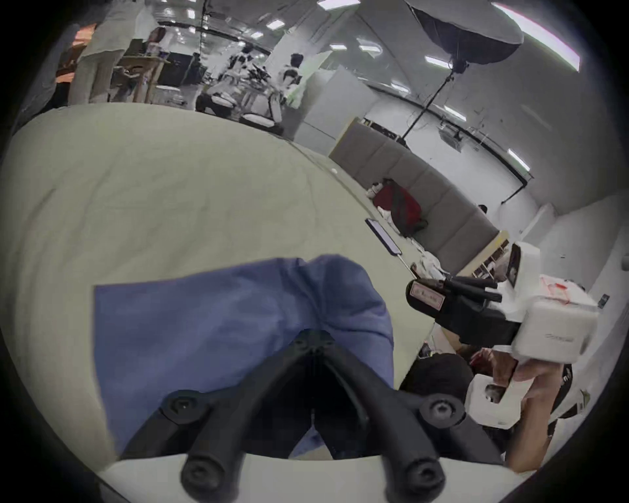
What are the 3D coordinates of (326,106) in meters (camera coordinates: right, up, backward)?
(0.180, 2.409, -2.473)

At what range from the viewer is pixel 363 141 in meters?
1.015

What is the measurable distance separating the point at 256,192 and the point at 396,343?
1.207ft

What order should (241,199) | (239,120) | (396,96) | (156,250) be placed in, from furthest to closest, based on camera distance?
1. (396,96)
2. (239,120)
3. (241,199)
4. (156,250)

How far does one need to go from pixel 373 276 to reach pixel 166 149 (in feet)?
1.699

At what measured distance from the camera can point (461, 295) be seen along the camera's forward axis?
13.3cm

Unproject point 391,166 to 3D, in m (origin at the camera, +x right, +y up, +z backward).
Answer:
(0.419, 0.468, -0.902)

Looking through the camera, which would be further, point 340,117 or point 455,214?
point 340,117

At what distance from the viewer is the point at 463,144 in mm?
4296

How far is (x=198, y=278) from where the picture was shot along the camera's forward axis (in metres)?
0.149

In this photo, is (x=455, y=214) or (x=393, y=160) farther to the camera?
(x=393, y=160)

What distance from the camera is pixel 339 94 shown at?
2.333 m

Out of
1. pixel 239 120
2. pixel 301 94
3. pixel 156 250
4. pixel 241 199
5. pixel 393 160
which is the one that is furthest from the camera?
pixel 301 94

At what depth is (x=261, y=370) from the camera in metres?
0.069

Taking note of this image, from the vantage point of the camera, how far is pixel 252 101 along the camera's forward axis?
2649 millimetres

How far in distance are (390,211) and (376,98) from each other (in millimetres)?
3191

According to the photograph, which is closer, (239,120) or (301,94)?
(239,120)

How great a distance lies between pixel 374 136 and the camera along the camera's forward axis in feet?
3.147

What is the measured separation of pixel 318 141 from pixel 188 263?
3451mm

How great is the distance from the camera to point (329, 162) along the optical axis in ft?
3.471

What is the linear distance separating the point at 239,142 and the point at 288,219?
1.323 ft

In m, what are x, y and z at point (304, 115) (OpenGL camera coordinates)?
(-0.184, 2.290, -2.578)

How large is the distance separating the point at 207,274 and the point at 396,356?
275 mm
